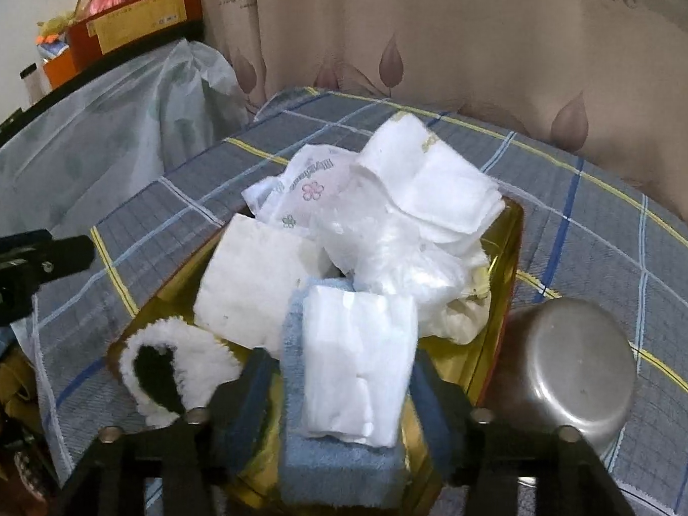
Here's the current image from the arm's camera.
Operator: What would the coordinates of the white tissue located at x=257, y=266 be in the camera's reference frame (x right, y down, z forward), in centimeters?
Robot: -4.4, -0.4, 16.6
